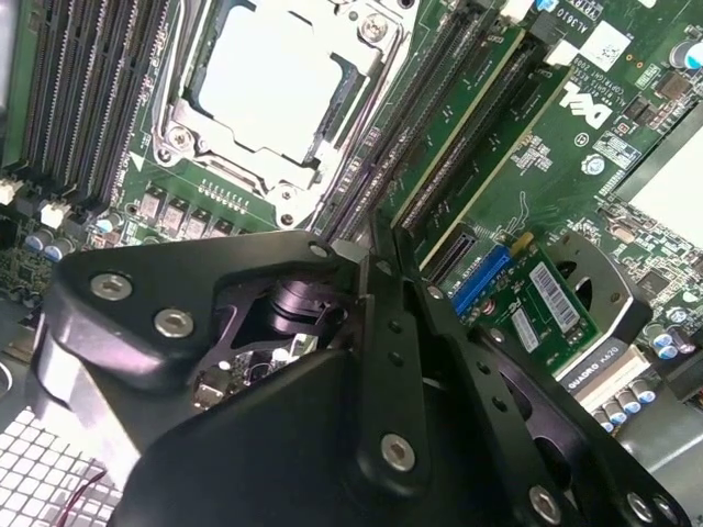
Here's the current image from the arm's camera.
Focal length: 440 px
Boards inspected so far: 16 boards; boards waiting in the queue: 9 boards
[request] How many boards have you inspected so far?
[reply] You have inspected 16 boards so far.
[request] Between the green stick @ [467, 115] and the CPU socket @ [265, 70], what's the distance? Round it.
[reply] ~7 centimeters
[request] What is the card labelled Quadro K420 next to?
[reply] The Quadro K420 card is next to a blue connector on the green board.
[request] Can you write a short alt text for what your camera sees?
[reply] A black robot gripper hovers over a green computer motherboard.
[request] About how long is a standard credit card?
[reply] A standard credit card is about 8.6 centimetres long.
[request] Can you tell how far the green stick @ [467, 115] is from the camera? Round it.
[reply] ~14 centimeters
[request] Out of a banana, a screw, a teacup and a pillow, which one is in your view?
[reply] Screw
